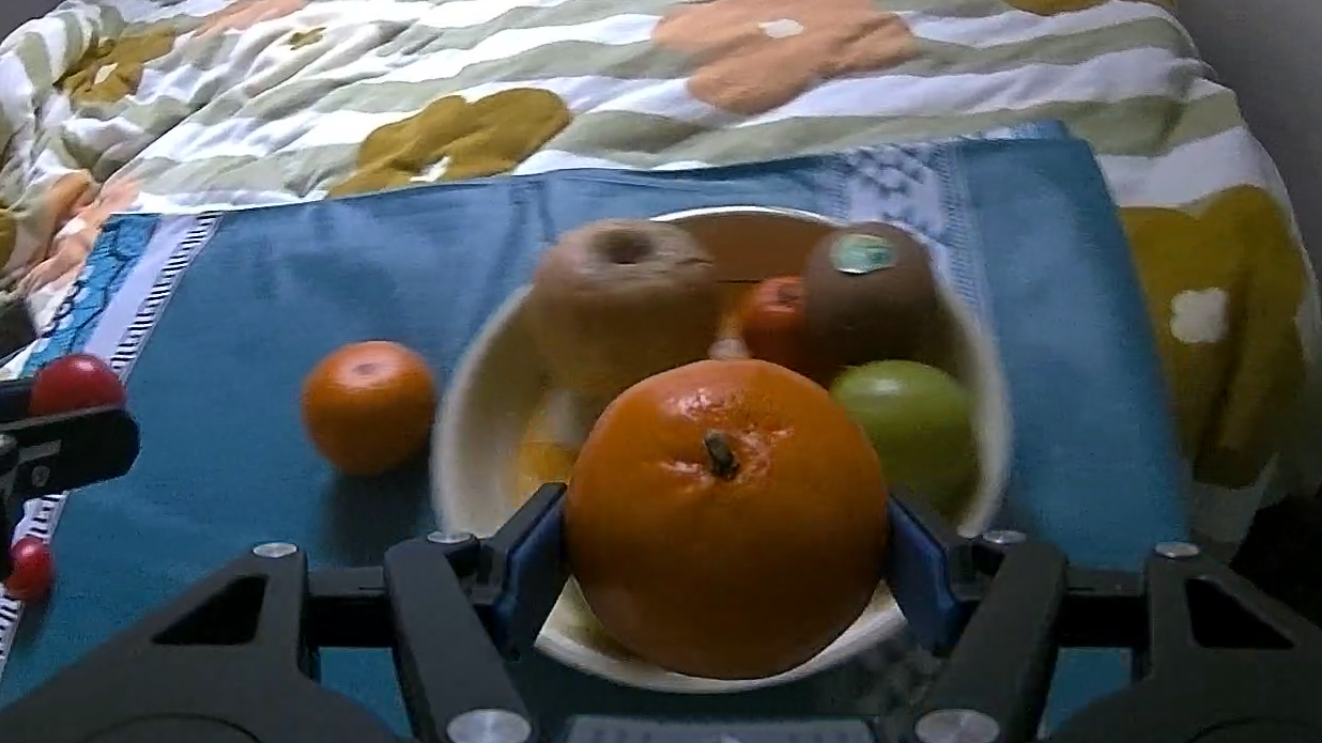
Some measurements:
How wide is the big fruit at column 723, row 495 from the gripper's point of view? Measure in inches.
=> Approximately 1.9 inches.
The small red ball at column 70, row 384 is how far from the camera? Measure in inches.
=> Its depth is about 6.2 inches.
